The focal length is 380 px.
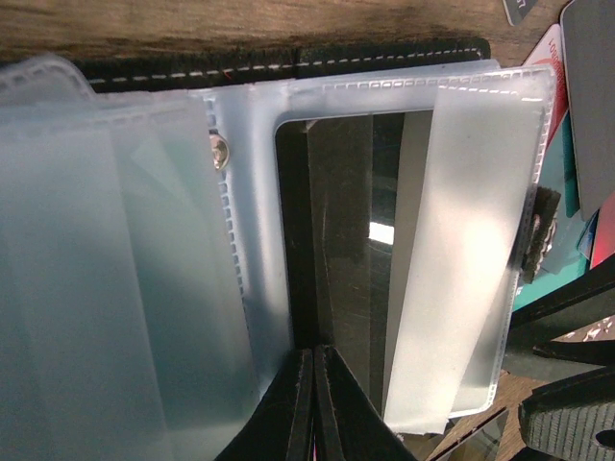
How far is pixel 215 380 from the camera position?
0.241 feet

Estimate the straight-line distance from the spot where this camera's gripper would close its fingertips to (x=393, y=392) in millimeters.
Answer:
24

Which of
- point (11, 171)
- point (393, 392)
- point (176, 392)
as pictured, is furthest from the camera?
point (393, 392)

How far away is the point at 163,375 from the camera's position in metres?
0.065

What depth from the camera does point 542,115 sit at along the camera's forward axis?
0.067 m

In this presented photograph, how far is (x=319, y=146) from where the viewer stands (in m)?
0.070

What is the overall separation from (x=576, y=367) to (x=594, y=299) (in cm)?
2.6

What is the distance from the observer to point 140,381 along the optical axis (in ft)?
0.202

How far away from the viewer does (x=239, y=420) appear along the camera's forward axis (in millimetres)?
82

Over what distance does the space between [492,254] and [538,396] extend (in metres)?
0.042

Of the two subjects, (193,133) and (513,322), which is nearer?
(193,133)

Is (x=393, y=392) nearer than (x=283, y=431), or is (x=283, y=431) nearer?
(x=283, y=431)

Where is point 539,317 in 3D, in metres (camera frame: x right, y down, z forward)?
(0.067, 0.025, 0.110)

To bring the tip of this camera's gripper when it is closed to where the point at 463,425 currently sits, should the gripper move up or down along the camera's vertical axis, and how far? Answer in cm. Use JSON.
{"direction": "down", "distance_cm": 5.4}

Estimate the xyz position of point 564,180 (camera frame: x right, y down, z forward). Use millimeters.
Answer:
(97, -21, 143)

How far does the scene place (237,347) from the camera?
0.076 meters

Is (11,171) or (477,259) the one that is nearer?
(11,171)

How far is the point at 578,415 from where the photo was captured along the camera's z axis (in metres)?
0.087

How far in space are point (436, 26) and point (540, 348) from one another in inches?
3.90

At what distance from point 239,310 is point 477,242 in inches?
2.01

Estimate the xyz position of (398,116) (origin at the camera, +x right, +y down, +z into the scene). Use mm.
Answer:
(16, -22, 71)

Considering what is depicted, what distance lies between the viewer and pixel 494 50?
0.332 ft

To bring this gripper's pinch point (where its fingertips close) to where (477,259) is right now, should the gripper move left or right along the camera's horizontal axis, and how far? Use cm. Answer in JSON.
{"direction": "right", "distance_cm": 3.5}

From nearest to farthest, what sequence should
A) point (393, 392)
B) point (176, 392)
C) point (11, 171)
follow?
point (11, 171)
point (176, 392)
point (393, 392)

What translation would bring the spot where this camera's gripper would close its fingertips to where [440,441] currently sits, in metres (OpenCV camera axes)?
(0.056, 0.056, 0.068)

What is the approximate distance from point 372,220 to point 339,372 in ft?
0.105
